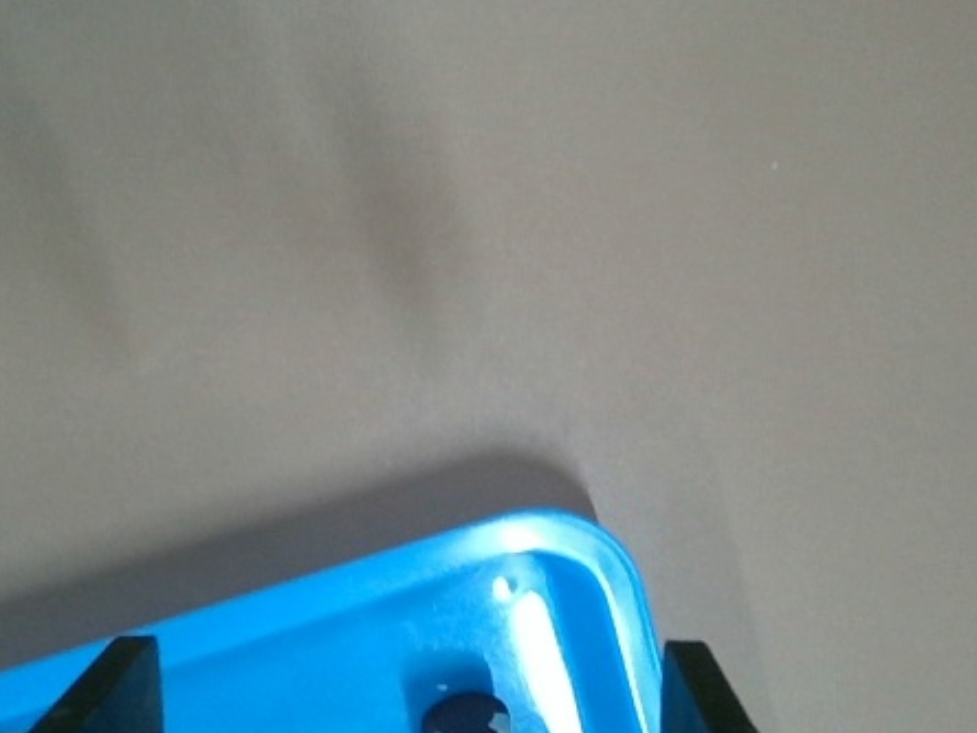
(1) If you swept your gaze across the photo from one side edge to the other, which edge, right or left, should you start from to reach the blue tray at x=304, y=683 as early as possible?
Solution: left
(2) A vertical line starts at the photo's centre and slides sideways. To cross the blue tray at x=304, y=683 before reaching a side edge, which way should it slide, left or right?
Solution: left
